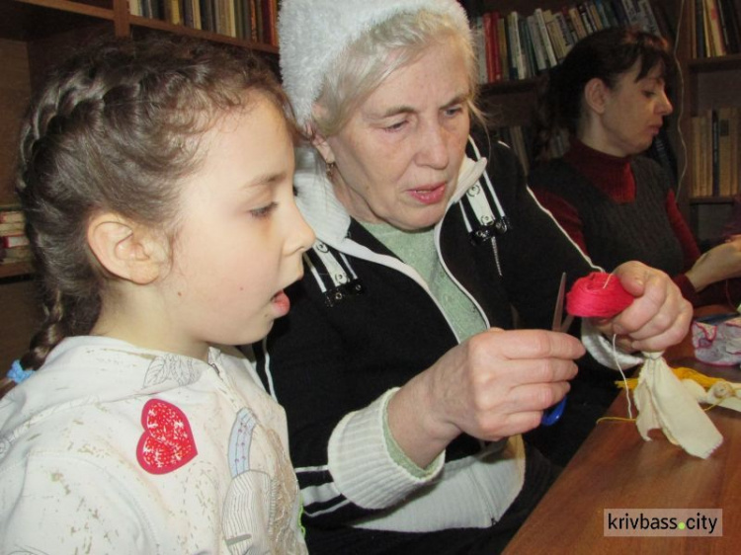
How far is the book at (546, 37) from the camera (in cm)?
298.4
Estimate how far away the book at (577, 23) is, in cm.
293.8
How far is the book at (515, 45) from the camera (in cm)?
306.2
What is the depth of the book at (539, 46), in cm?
301.0
